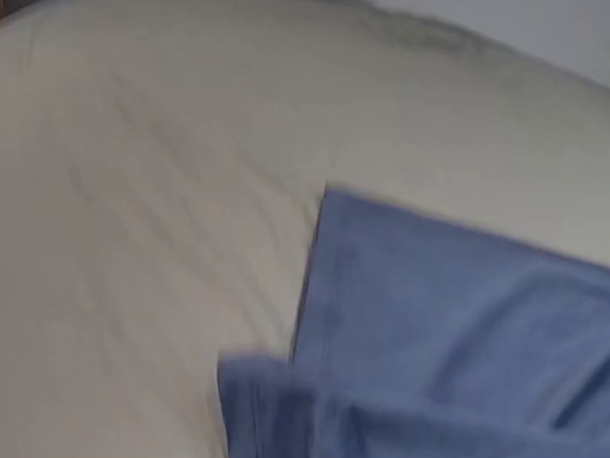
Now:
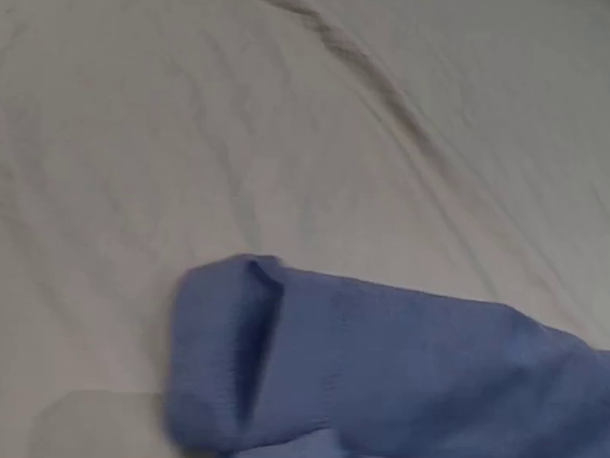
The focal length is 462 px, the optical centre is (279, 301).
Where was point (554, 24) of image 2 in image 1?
[522, 147]
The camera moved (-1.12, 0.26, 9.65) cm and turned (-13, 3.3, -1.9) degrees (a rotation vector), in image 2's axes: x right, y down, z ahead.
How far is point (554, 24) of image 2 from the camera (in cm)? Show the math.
Same point in image 1: (522, 147)
Lens distortion: too large to triangulate
Estimated depth ≈ 41.5 cm
